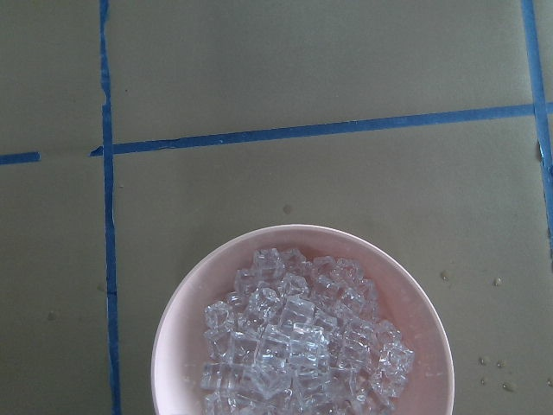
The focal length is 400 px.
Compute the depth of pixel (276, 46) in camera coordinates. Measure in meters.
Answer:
About 0.386 m.
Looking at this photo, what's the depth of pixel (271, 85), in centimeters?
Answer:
About 38.3 cm.
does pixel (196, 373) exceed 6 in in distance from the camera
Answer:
Yes.
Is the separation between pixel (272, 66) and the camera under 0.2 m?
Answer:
No.
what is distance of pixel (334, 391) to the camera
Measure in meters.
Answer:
About 0.318 m.
